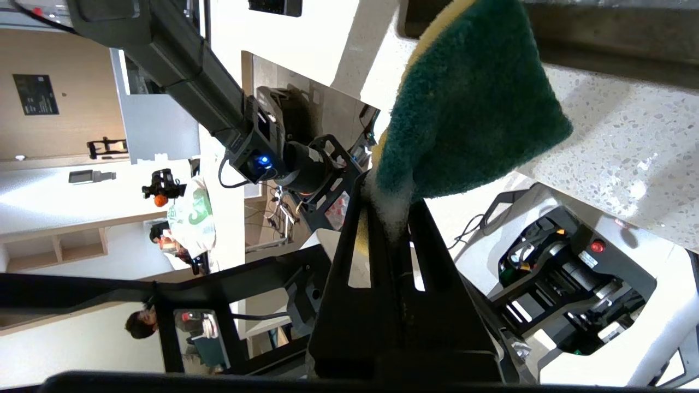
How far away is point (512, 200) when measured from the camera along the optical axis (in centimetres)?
104.3

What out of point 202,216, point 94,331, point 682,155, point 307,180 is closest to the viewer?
point 682,155

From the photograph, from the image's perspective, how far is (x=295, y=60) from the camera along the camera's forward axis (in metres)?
0.728

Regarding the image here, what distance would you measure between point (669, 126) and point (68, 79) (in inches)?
136.96

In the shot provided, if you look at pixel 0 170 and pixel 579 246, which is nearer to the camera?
pixel 579 246

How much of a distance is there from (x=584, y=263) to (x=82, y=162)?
351.5 cm

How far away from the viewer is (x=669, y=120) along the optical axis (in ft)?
0.788

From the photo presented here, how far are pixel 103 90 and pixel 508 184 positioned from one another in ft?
10.242

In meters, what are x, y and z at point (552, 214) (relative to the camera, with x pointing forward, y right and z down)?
(0.932, 0.538, 0.052)

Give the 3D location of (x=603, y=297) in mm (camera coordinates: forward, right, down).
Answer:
(893, 649, 263)

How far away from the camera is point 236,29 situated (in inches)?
40.81

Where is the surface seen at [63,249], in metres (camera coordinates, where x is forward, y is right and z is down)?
(4.413, -3.667, 0.695)

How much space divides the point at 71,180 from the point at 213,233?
1.956 metres

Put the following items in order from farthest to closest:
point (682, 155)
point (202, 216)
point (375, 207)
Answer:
point (202, 216) > point (682, 155) > point (375, 207)

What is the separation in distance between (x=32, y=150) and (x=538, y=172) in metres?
3.614

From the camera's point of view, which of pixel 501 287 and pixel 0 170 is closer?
pixel 501 287

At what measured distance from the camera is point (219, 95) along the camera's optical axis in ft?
1.427

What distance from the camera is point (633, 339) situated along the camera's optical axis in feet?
2.637

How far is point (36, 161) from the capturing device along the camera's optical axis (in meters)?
2.763

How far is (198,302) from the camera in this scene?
0.905 ft

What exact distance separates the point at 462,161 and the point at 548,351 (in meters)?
1.167

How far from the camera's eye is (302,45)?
0.690 m
